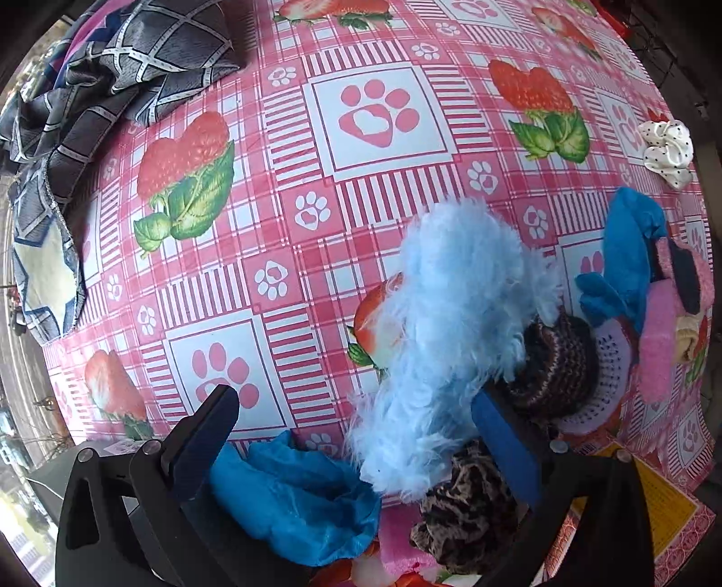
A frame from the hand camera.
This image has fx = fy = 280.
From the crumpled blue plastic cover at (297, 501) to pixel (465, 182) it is 10 cm.
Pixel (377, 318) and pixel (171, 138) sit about 9 cm from each other.
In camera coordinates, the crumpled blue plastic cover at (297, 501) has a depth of 7 cm.
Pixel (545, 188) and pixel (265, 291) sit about 8 cm from each other.
